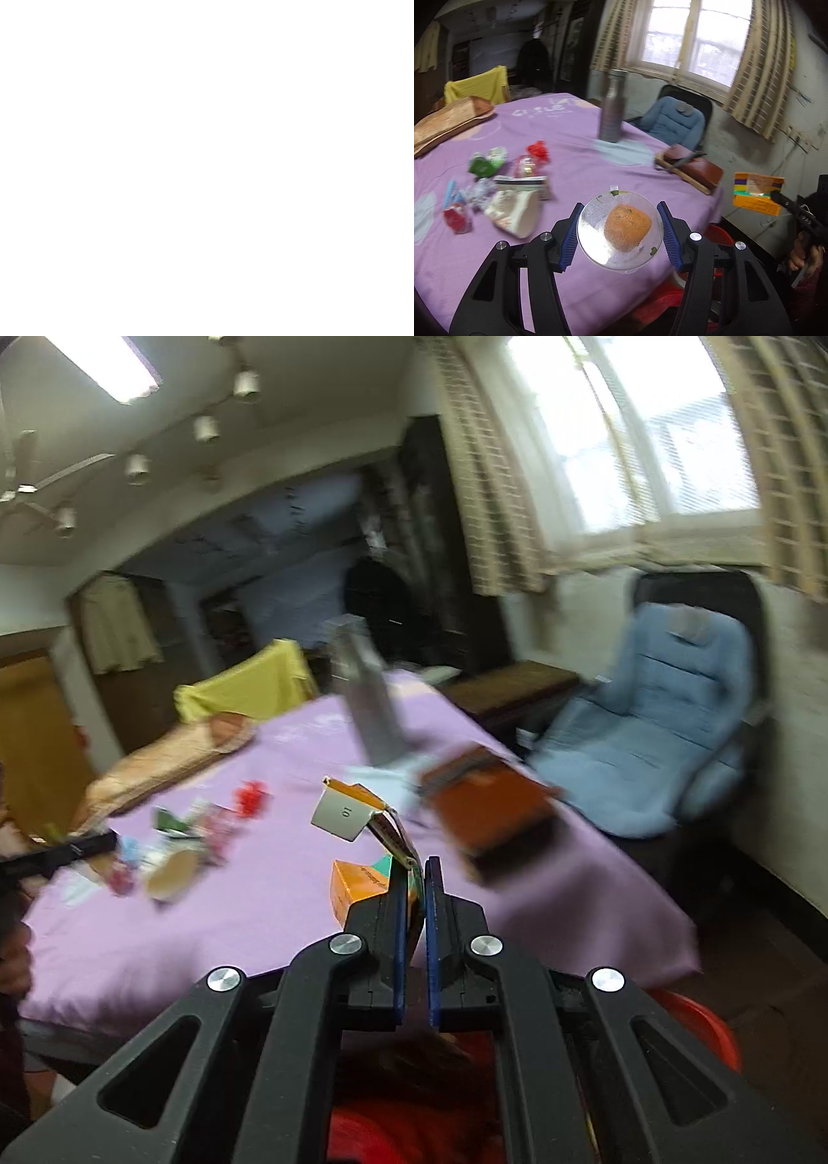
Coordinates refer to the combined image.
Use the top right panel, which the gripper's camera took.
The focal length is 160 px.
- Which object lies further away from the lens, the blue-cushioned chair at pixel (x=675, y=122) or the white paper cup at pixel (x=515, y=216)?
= blue-cushioned chair
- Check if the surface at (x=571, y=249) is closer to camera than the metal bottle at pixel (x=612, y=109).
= Yes.
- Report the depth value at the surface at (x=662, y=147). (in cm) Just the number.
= 47.0
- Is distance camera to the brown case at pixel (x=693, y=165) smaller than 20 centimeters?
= No.
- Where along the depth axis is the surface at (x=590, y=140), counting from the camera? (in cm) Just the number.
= 44.9
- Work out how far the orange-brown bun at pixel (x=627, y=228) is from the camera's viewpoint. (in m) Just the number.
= 0.098
